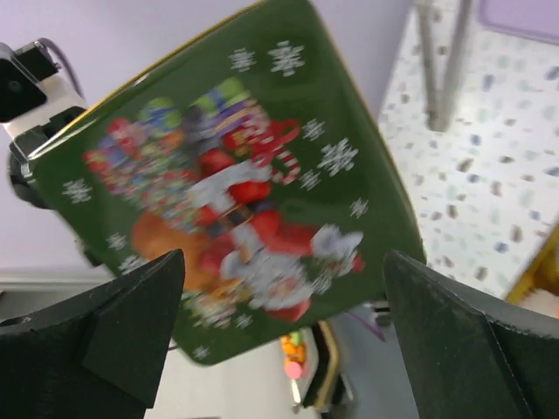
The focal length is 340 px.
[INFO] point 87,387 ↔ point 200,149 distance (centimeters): 12
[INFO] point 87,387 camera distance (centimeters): 8
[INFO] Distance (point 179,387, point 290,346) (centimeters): 148
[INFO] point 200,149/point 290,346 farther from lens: point 290,346
